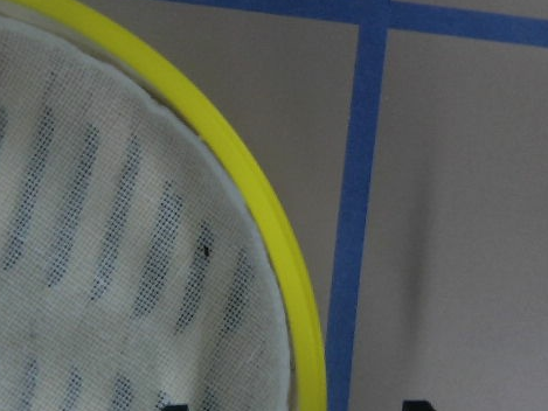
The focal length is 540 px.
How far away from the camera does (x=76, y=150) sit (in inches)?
6.78

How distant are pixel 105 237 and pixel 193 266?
0.098 feet

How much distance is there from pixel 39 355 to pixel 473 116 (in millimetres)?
168

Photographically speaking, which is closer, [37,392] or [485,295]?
[37,392]

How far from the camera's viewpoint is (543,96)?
0.635 ft

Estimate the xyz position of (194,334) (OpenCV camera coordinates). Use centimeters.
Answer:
(-2.6, 4.2, 17.3)

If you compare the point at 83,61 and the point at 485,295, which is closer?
the point at 83,61

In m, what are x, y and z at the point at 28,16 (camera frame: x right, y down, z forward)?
(-0.075, -0.057, 0.164)

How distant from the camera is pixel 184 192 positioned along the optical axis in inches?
6.82

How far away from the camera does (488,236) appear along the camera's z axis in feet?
0.63

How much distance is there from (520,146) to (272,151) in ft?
0.29

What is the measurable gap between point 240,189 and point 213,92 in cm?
4.3

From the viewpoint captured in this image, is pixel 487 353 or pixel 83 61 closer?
pixel 83 61

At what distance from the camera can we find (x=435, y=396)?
190 mm

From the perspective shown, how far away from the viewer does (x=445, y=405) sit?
7.49 inches

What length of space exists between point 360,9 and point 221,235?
9.2 centimetres

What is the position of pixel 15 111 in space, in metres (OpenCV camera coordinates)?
(-0.083, -0.030, 0.172)

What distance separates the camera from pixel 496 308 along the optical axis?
0.19 m

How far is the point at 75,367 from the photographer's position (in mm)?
172

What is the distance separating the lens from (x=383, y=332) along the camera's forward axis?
18.9 cm

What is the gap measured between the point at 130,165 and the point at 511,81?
0.441 ft
